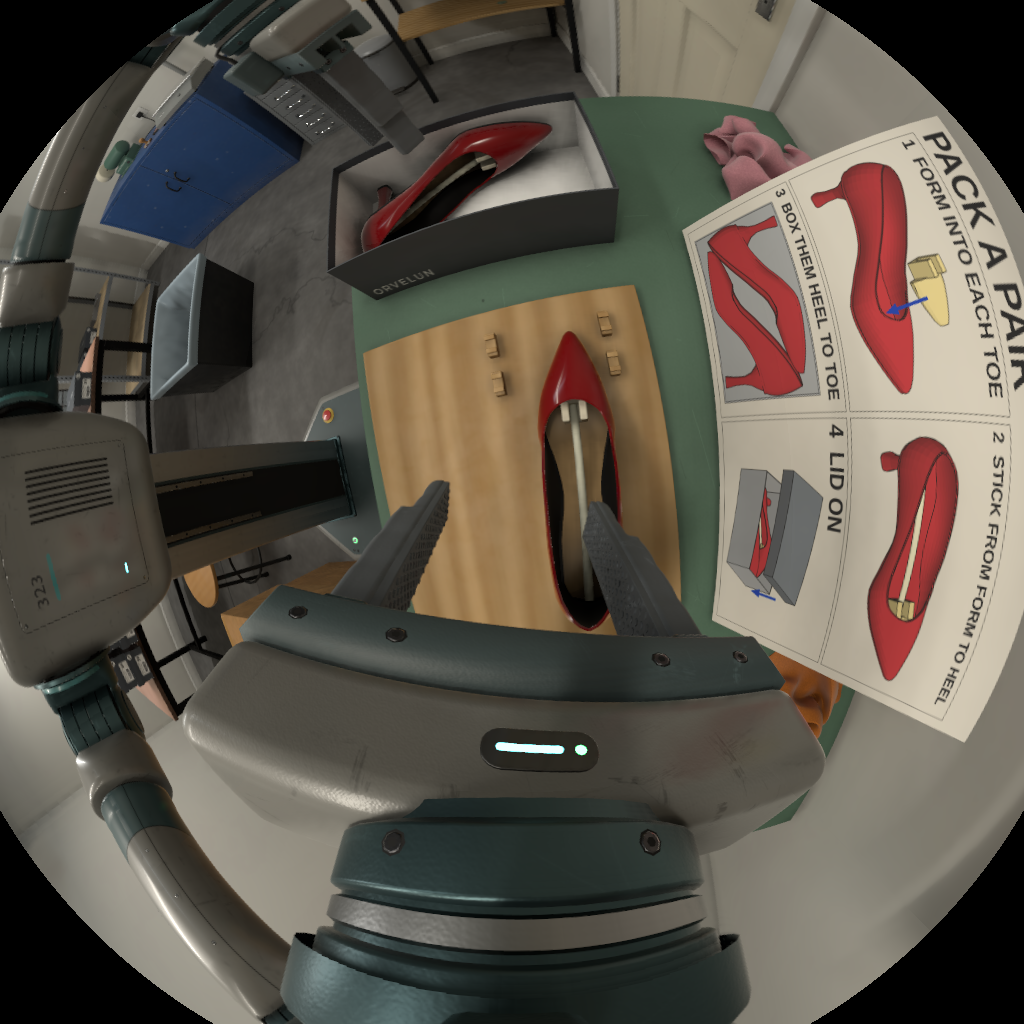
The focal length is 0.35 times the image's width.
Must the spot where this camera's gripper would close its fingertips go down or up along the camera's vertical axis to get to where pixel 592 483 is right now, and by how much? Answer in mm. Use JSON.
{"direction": "up", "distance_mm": 23}

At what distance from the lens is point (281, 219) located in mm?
1145

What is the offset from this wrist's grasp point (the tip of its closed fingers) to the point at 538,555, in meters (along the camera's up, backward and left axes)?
(-0.045, -0.149, -0.023)

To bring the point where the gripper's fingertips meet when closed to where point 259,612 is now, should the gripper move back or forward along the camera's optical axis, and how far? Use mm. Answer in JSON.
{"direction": "back", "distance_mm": 144}

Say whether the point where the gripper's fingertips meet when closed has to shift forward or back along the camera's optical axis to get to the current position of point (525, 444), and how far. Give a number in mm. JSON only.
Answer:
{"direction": "forward", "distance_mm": 131}

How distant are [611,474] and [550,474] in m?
0.052

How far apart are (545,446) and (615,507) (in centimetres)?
8.9

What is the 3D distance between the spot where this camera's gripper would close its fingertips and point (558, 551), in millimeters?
90

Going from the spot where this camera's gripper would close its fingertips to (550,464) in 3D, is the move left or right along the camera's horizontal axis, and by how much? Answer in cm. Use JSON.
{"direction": "right", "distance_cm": 3.0}

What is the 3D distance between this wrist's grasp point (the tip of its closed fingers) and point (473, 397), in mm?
178

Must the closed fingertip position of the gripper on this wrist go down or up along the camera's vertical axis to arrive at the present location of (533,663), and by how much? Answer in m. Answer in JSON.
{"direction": "down", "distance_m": 0.032}

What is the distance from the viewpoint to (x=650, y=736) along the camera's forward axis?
0.051 metres

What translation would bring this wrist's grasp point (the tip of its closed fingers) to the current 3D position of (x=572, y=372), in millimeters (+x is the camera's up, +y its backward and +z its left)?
(117, -76, -48)

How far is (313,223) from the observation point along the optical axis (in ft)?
3.680

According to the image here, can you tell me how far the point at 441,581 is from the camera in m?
0.386

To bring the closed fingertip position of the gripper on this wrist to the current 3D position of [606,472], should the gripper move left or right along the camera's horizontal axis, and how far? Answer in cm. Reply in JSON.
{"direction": "right", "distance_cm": 7.7}

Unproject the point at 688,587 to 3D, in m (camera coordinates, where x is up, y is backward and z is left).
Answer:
(-0.080, -0.339, -0.186)

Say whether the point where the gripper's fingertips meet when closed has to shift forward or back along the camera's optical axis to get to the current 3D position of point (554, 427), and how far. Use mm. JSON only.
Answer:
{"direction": "forward", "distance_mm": 116}

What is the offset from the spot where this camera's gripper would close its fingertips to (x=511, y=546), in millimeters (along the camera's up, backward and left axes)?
(-36, -153, 4)

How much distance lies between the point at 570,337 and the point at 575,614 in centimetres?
23.6
